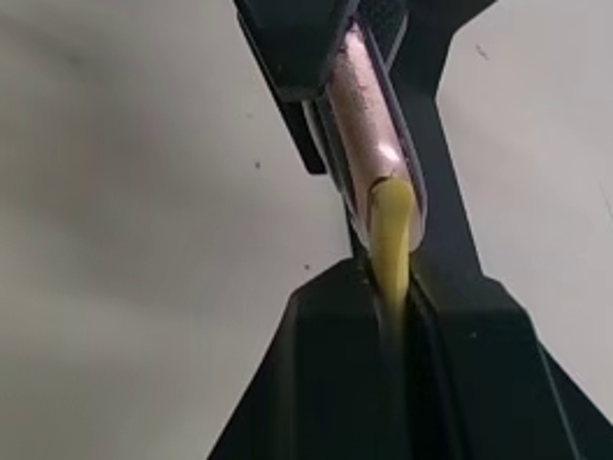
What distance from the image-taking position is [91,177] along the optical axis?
7.40 inches

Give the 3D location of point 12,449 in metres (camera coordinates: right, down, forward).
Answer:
(-0.048, 0.036, 0.149)

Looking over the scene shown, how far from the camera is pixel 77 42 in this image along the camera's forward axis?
0.668 feet

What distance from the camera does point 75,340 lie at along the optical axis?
0.545 ft

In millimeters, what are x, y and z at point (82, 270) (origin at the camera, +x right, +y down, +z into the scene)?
(-43, 8, 175)

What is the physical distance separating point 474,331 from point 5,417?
100 millimetres

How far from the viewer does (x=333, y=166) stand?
102 mm

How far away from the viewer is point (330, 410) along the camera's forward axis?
67 mm

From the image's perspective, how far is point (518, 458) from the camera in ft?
0.216

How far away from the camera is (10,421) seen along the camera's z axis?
15.0cm

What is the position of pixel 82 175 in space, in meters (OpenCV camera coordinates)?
(-0.046, -0.011, 0.186)

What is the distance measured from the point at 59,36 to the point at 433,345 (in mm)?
151

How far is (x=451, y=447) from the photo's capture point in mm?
67

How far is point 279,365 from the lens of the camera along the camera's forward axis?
74 millimetres
